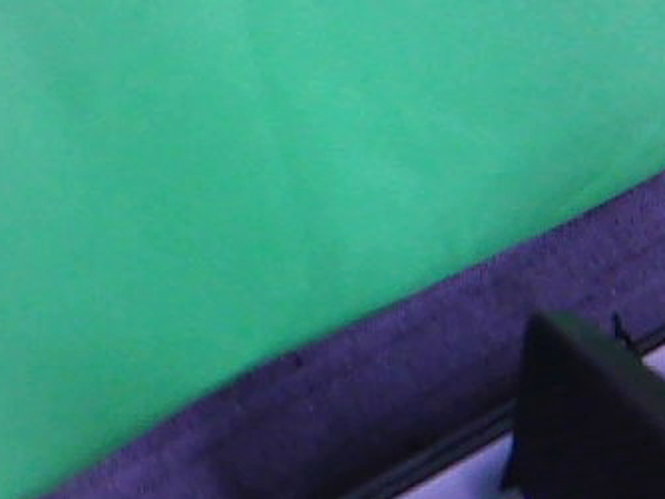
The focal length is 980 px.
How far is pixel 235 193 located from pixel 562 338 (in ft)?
0.85

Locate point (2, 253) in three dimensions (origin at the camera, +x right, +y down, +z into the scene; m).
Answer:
(-0.118, 0.002, 0.346)

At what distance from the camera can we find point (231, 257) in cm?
36.0

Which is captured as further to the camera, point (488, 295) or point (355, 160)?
point (488, 295)

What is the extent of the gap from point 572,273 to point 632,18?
1.966 feet

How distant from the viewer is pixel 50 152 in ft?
1.16

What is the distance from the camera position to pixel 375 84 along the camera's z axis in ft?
1.25

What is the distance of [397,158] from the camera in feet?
1.24

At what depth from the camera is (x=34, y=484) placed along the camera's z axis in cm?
33.8

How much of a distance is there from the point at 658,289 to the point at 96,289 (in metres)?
0.75

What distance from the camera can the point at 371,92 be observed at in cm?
37.9

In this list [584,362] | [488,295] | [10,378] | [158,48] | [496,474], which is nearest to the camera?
[584,362]

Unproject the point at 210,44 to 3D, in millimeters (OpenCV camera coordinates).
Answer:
(-47, -79, 371)

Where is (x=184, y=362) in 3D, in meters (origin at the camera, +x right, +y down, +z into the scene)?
(-0.053, 0.040, 0.352)

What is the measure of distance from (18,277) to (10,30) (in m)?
0.09

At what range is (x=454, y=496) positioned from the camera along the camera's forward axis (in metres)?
0.74

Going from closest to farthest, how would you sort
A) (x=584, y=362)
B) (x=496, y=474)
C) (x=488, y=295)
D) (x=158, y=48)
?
(x=584, y=362)
(x=158, y=48)
(x=496, y=474)
(x=488, y=295)

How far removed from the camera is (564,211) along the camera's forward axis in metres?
0.39

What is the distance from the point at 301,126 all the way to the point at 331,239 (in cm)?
4.5

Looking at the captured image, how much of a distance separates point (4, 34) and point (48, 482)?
0.536 feet

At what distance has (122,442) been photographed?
0.35 metres

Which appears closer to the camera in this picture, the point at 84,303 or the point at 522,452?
the point at 522,452

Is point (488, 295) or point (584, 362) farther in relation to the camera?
point (488, 295)
